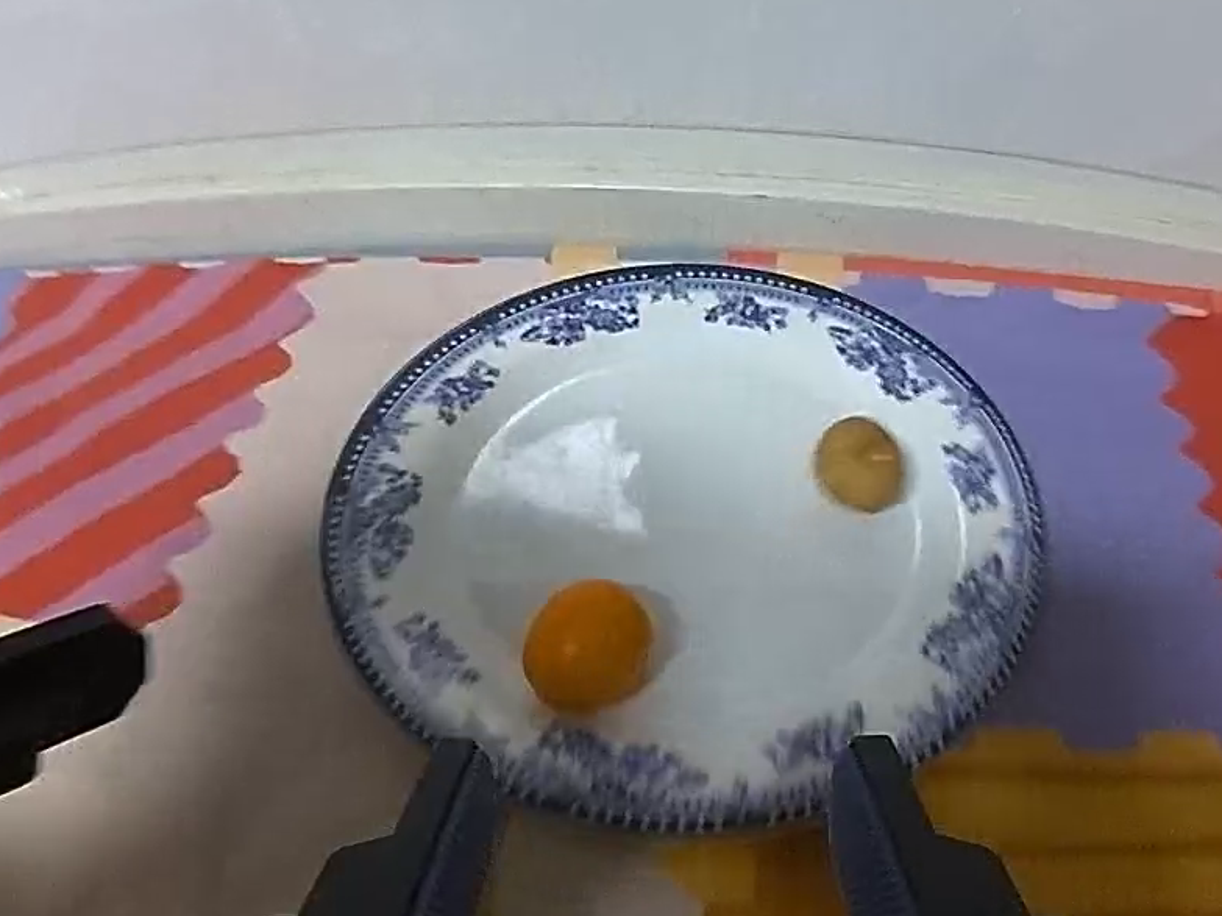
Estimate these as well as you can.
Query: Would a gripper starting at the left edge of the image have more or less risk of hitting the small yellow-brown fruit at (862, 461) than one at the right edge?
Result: less
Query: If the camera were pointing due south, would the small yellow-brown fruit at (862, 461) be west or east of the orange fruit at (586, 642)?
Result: west
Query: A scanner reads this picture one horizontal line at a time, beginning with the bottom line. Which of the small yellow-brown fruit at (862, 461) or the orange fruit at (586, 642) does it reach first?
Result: the orange fruit
